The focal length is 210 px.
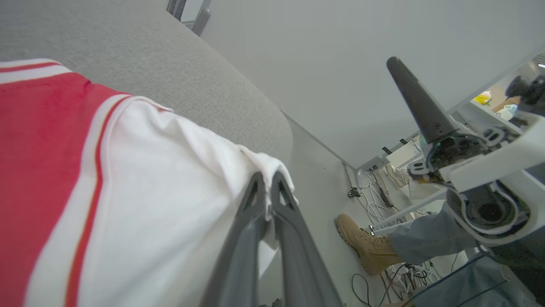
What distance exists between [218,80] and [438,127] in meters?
0.32

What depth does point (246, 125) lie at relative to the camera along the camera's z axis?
0.34 meters

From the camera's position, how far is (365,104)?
107.6 cm

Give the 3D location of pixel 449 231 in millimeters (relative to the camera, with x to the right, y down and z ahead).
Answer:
(580, 271, 661)

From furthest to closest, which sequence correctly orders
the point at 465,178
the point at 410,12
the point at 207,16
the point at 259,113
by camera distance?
the point at 207,16 → the point at 410,12 → the point at 259,113 → the point at 465,178

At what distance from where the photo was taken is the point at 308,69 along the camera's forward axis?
3.323ft

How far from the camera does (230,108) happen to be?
1.098 ft

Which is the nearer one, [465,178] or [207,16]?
[465,178]

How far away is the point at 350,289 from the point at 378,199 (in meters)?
0.88

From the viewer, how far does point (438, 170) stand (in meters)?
0.16

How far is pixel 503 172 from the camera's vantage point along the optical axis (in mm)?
136

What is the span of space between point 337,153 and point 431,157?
3.747 ft

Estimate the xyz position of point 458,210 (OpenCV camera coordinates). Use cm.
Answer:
(16.2, 5.4, 17.6)

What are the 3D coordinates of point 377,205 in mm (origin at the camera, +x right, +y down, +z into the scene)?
(711, 383, 1401)

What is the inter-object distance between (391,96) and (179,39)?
1.01 m

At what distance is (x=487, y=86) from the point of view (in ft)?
2.98

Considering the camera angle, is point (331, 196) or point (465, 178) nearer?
point (465, 178)

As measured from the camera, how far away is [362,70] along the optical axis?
978 millimetres

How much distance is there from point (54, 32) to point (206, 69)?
0.20 m

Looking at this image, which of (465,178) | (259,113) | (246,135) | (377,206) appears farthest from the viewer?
(377,206)

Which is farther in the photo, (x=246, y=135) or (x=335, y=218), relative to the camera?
(x=335, y=218)

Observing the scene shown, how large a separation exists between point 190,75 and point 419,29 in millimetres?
982

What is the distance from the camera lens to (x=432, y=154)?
0.548ft
